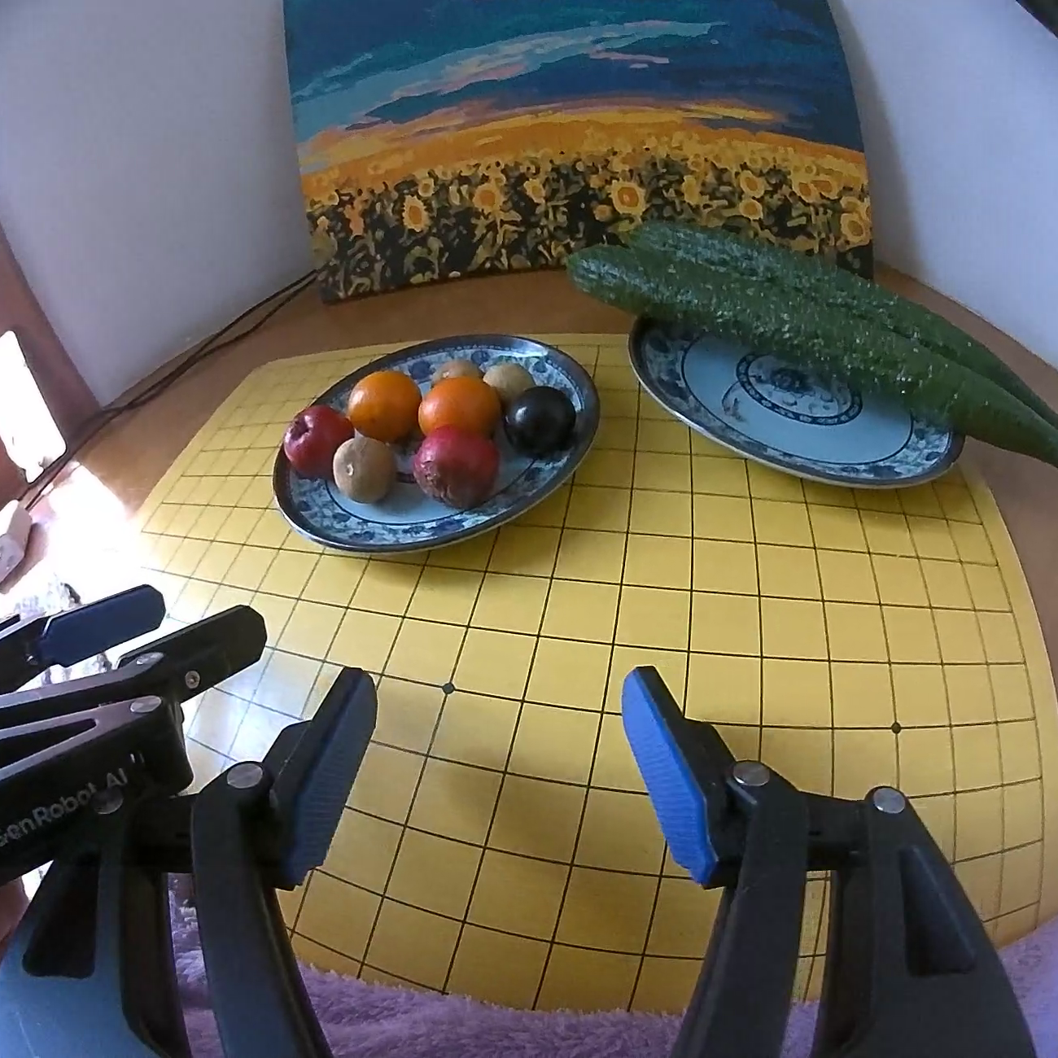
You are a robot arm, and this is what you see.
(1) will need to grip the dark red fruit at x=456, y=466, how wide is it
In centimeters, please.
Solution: About 3.1 cm, judging by the image.
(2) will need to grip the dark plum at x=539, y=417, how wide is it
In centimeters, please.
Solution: About 2.8 cm, judging by the image.
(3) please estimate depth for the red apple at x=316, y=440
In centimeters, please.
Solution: Approximately 19.5 cm.
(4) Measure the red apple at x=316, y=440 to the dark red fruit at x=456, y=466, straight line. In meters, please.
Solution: Straight line: 0.069 m.
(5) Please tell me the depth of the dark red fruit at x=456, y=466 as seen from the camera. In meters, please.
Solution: The camera is 0.171 m from the dark red fruit at x=456, y=466.
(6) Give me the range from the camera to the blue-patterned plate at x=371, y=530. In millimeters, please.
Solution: Roughly 189 mm from the viewpoint.
